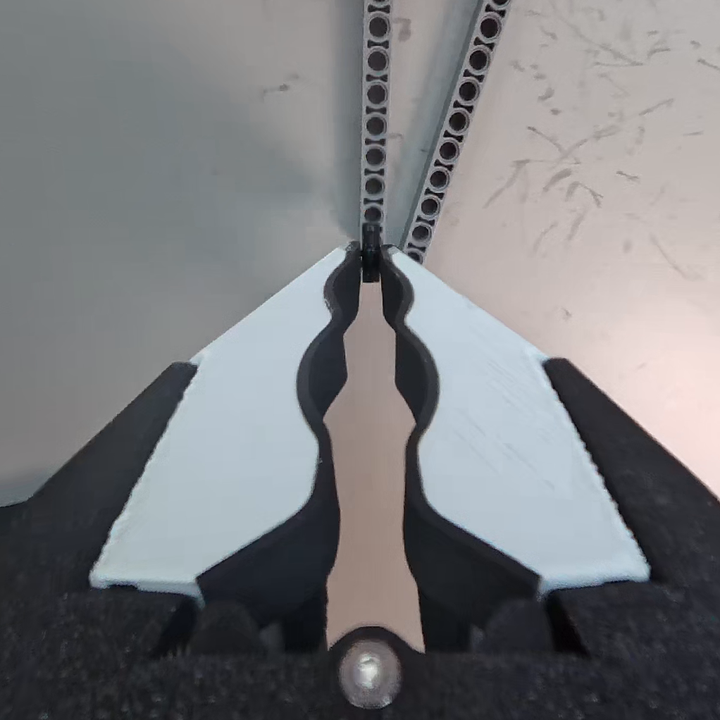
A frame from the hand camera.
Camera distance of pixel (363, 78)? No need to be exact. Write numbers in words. Fourteen centimetres
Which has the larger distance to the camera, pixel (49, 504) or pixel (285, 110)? Pixel (285, 110)
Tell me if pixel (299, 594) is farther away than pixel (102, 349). No
